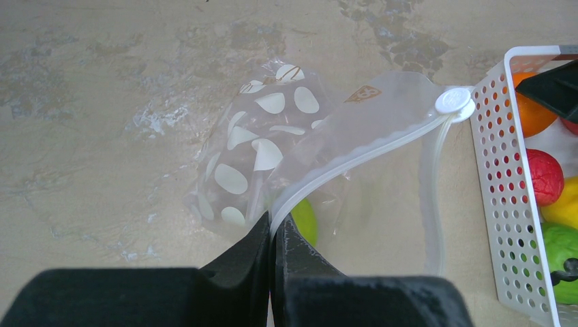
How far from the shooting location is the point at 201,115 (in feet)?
1.207

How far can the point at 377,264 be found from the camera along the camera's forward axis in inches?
13.66

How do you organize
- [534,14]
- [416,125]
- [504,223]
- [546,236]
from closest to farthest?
1. [416,125]
2. [546,236]
3. [504,223]
4. [534,14]

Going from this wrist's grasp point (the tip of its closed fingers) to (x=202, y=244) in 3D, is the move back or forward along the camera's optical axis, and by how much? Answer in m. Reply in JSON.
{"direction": "forward", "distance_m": 0.193}

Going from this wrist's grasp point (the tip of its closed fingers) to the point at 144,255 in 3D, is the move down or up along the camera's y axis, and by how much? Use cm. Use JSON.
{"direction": "down", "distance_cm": 7.9}

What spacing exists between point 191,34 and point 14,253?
1.096ft

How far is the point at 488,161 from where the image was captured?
351 millimetres

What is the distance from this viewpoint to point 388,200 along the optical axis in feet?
1.184

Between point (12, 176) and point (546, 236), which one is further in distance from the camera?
point (12, 176)

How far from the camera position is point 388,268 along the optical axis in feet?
1.137

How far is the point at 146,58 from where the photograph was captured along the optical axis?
1.240ft

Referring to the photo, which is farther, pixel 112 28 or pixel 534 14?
pixel 534 14

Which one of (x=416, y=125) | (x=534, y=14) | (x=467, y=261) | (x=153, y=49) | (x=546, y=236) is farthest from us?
(x=534, y=14)

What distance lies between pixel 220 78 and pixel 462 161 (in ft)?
1.083

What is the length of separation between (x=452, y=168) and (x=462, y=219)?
0.064m

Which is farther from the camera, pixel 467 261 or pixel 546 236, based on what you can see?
pixel 467 261

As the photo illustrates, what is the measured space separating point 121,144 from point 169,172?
0.230ft

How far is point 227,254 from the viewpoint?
0.289 feet

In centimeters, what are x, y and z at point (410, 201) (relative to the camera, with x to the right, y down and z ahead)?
(14.5, 4.4, 36.2)

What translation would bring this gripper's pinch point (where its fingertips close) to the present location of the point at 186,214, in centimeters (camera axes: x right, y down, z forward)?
(-11.9, 3.4, 19.8)

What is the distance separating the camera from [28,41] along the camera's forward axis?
1.229ft

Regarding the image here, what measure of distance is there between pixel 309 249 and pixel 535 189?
0.330m

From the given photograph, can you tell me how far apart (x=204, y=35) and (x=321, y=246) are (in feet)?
1.021

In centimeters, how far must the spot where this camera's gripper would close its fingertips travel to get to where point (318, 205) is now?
21.1

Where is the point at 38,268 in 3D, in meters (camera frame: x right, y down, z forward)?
(-0.289, 0.116, 0.328)

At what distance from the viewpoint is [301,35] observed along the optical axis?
394 millimetres

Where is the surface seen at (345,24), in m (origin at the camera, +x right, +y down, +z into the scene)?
(0.071, -0.195, 0.401)
